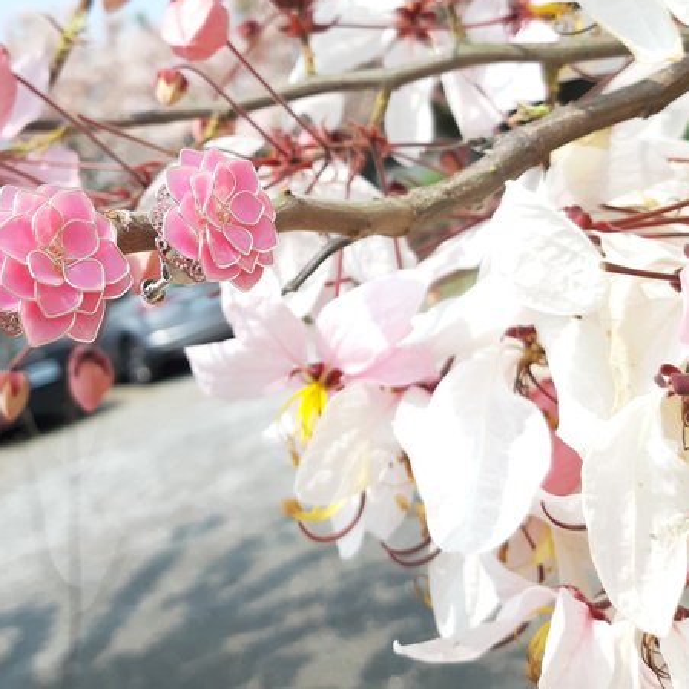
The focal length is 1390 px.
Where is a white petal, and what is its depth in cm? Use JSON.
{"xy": [640, 513], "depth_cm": 17.3}
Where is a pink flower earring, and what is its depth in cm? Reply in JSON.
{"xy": [40, 266], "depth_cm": 15.9}
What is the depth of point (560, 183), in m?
0.223
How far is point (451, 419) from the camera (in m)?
0.195
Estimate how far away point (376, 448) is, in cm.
21.8
